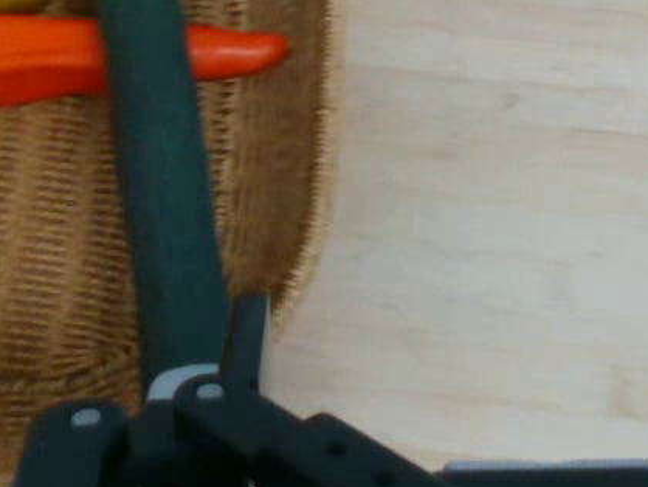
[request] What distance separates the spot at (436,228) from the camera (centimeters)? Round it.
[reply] About 46 cm.
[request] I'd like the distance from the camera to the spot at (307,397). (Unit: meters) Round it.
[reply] About 0.43 m.
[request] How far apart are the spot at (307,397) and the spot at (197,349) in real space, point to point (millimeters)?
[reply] About 111 mm.
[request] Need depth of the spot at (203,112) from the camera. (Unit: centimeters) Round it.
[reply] About 46 cm.
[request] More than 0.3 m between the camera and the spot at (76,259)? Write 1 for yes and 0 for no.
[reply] 1
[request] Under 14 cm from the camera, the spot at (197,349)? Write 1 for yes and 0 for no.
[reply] 0
